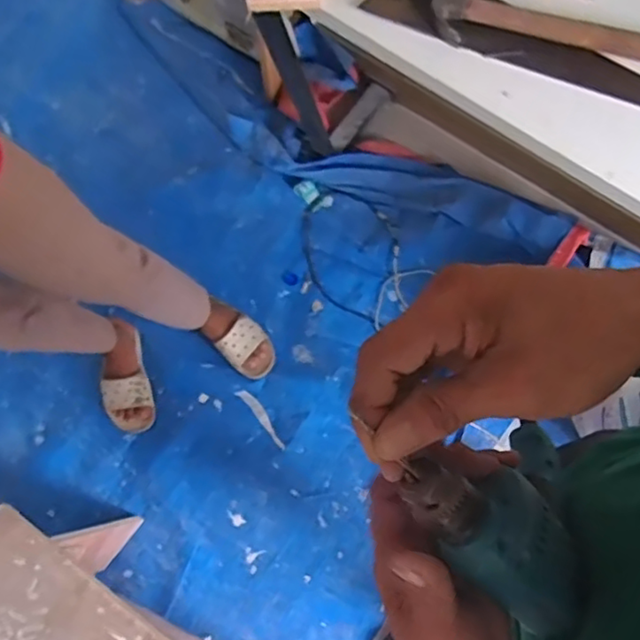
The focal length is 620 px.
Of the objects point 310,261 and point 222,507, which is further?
point 310,261

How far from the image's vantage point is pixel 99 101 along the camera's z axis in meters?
1.864

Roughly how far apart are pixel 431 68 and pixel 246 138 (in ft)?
3.144

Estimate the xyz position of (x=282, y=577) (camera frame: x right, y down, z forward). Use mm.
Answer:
(-84, 606, 1412)

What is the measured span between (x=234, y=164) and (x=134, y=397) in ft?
2.182

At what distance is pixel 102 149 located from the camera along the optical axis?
1.820 metres

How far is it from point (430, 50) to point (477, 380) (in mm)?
713

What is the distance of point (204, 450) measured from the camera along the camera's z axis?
1525 millimetres

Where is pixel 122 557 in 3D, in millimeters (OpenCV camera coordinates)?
(-477, 590, 1546)

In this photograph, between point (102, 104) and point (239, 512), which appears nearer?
point (239, 512)

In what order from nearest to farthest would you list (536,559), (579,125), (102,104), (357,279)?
(536,559) < (579,125) < (357,279) < (102,104)

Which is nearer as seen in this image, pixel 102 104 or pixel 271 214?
pixel 271 214

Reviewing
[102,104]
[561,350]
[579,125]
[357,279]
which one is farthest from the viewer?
[102,104]

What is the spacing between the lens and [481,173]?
1.728m

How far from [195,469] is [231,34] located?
1106 mm

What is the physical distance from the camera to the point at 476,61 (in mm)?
850

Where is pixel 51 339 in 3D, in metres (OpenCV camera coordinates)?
(-0.494, 0.047, 1.256)

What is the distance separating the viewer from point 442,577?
282 mm

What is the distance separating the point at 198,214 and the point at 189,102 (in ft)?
1.101

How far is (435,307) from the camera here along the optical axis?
0.864 feet

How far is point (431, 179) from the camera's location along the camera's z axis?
1615mm

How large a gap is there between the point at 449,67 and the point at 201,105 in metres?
1.091

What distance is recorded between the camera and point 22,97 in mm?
1838
